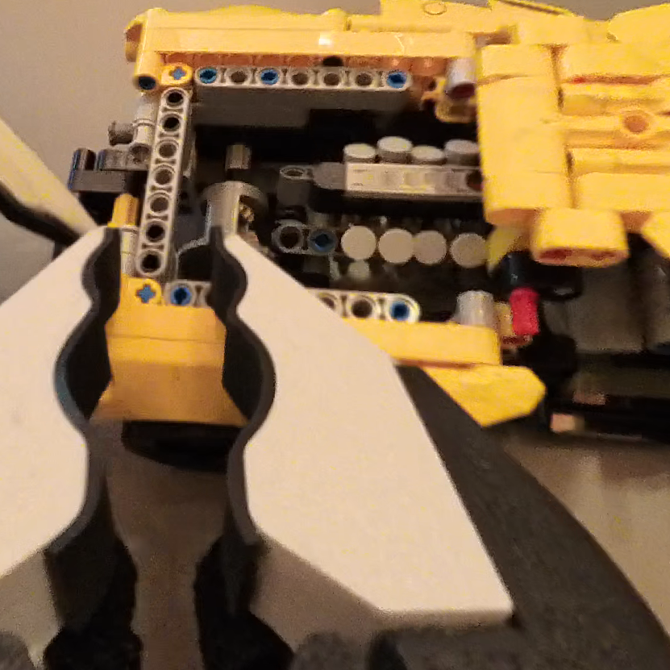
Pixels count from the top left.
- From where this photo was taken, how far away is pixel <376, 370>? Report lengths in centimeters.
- Maybe 9.8 centimeters.
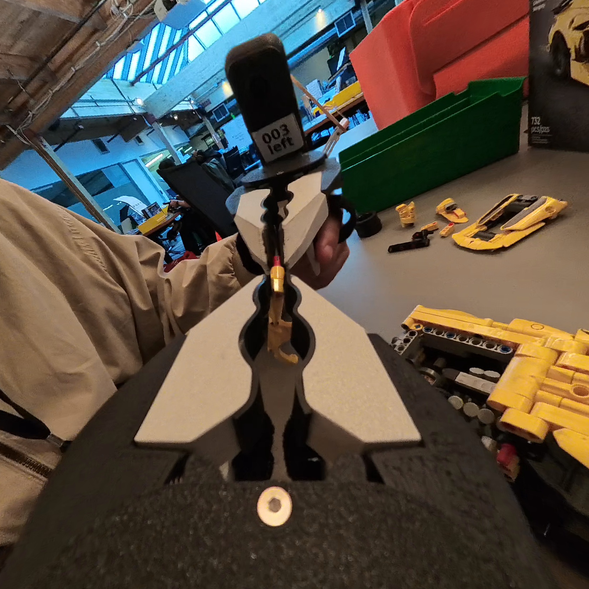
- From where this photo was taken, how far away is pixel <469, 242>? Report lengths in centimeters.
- Maybe 35.5 centimeters.
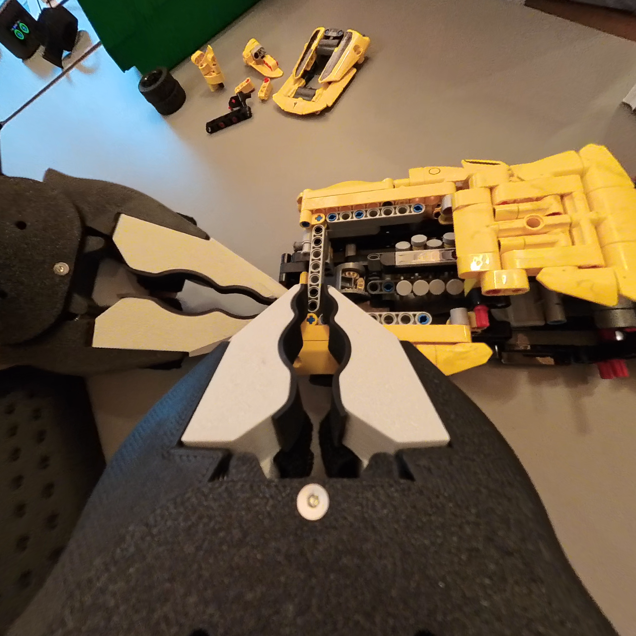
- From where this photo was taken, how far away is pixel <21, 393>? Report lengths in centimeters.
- Maybe 22.4 centimeters.
